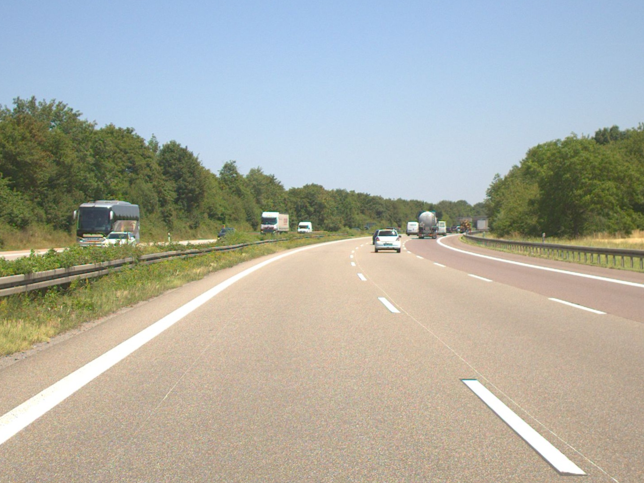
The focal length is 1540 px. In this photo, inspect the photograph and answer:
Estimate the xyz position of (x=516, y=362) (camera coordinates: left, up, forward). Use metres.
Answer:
(-2.22, -1.38, 17.65)

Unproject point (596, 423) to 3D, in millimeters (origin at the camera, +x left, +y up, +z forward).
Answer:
(-2168, -1432, 12178)

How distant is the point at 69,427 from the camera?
1172cm

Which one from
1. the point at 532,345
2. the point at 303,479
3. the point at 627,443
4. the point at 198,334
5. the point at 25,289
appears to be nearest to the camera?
the point at 303,479

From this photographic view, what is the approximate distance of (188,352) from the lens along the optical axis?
61.8 feet

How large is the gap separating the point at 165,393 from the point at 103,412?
150 centimetres

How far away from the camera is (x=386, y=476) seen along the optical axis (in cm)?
949

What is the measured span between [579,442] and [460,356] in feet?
23.9

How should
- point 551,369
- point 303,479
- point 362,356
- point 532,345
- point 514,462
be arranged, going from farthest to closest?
1. point 532,345
2. point 362,356
3. point 551,369
4. point 514,462
5. point 303,479

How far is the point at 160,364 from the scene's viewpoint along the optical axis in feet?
55.9

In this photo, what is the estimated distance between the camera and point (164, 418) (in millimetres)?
12292

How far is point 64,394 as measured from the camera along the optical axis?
45.9ft

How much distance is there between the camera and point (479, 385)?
15038mm

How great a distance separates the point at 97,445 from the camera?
1079cm

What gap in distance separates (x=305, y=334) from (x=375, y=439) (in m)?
10.7

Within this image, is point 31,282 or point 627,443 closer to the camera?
point 627,443

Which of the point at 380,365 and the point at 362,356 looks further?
the point at 362,356

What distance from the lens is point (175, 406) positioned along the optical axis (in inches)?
517

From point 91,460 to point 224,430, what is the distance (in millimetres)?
1738

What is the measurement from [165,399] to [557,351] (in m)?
7.11

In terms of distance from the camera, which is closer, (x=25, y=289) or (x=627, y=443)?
(x=627, y=443)

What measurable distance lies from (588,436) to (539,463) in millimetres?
1461

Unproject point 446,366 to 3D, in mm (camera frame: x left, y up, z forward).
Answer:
(-1383, -1376, 17036)
